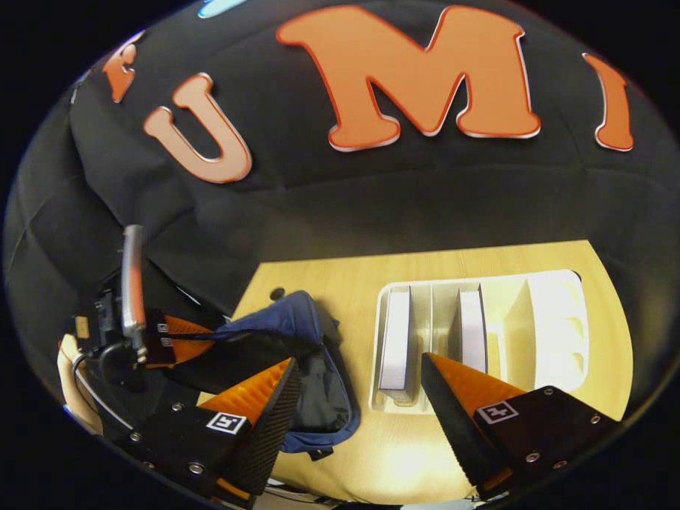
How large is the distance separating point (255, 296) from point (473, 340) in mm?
668

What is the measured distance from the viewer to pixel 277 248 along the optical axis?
2.270 feet

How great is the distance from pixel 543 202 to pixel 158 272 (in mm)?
1098

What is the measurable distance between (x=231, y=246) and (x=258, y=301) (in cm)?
22.0

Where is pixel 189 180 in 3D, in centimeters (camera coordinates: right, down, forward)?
(-37.1, -20.8, 47.7)

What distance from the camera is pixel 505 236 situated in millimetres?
524

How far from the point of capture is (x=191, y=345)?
25.9 cm

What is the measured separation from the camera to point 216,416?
65 mm

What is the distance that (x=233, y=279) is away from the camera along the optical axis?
74.3 centimetres

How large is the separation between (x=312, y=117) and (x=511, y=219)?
50.0cm

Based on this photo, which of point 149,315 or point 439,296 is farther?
point 439,296

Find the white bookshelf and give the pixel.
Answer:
[555,319]

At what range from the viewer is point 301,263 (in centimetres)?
77.4

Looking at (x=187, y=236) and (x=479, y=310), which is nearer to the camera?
(x=479, y=310)

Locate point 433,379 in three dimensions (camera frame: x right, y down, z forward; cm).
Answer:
(5.5, 8.5, 11.7)

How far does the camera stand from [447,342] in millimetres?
418

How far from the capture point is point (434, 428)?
1.031ft
